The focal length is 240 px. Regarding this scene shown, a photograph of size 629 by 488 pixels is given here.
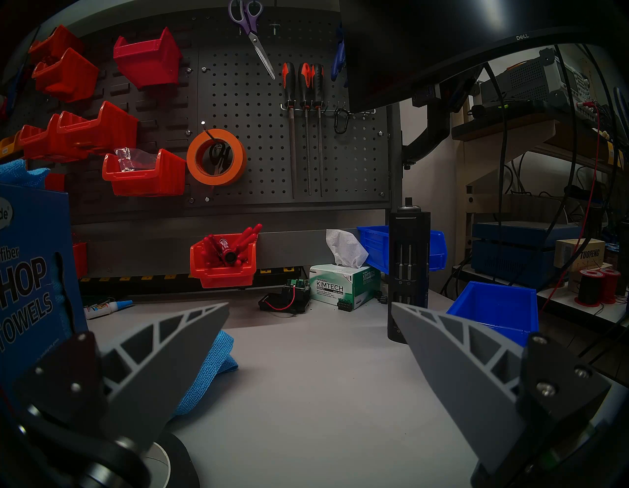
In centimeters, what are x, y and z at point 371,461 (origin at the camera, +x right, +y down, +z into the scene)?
(5.0, 18.1, 16.8)

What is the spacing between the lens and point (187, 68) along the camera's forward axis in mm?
485

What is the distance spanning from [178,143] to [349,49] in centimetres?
40.6

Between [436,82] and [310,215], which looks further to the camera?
[310,215]

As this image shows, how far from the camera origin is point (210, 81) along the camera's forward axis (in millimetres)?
500

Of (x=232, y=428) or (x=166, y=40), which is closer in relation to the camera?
(x=232, y=428)

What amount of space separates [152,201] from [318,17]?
607 millimetres

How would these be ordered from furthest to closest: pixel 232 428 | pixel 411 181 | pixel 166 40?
1. pixel 411 181
2. pixel 166 40
3. pixel 232 428

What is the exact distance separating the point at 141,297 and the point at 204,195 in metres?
0.317

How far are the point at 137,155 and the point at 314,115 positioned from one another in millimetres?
380

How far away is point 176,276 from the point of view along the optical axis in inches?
22.34

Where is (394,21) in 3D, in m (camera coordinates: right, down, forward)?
(0.128, -0.336, 0.304)

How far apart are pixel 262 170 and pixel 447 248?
2.145ft

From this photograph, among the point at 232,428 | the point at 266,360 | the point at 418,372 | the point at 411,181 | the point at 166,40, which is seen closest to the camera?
the point at 232,428

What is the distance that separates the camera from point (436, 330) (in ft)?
0.246

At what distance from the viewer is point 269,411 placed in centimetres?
23.1

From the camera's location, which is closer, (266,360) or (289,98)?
(266,360)

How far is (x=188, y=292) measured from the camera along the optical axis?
0.603m

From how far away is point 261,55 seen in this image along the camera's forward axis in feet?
1.437

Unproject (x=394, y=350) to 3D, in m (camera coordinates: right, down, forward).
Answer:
(0.122, 0.156, 0.333)

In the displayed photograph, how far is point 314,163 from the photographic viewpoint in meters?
0.555

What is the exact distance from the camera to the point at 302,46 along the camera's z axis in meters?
0.521

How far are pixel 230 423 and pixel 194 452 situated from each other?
4.5 cm
